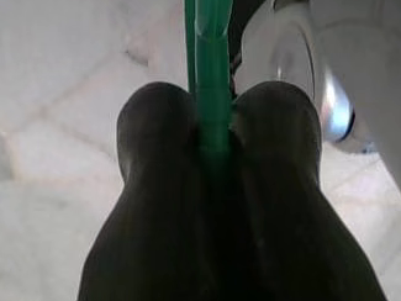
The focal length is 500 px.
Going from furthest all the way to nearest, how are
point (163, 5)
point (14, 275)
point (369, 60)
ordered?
point (14, 275)
point (163, 5)
point (369, 60)

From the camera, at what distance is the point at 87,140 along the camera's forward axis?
0.61m

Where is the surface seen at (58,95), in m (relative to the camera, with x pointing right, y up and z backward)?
(-0.172, 0.066, -0.585)

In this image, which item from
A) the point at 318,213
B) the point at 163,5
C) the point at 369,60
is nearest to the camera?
the point at 318,213

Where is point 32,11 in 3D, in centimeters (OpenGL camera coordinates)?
(-19.2, 15.9, -54.4)

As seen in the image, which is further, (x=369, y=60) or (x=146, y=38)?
(x=146, y=38)

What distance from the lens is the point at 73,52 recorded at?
0.56 metres

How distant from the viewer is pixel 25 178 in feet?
2.03

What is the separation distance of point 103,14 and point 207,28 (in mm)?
503

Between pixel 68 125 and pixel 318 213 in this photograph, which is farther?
pixel 68 125

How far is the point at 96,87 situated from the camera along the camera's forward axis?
0.57m

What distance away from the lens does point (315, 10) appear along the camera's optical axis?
1.114 ft

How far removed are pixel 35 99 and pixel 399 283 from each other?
1.719ft

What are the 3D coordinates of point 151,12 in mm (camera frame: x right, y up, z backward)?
(-56, 156, -550)

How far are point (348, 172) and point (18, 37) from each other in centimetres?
42.3

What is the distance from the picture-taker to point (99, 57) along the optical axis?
1.843 feet

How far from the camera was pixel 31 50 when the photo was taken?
0.56m

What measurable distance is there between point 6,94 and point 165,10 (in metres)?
0.22

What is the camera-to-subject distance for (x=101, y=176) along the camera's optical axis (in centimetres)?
62.3

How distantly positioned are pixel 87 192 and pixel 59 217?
0.05 metres

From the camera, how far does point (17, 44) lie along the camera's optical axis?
554mm

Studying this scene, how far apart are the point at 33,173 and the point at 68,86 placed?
124 mm

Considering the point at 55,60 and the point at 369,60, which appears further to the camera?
the point at 55,60
